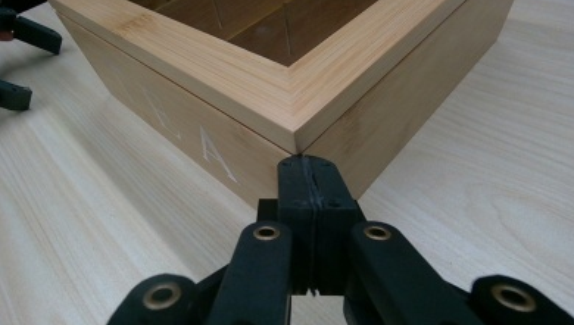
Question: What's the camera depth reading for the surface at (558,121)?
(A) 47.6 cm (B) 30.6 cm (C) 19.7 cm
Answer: C

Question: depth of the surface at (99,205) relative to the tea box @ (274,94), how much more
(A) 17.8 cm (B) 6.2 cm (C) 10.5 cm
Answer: C

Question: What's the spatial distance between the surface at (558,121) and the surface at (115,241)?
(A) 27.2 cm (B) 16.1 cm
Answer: A

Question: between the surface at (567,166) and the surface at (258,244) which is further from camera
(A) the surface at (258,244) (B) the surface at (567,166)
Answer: B

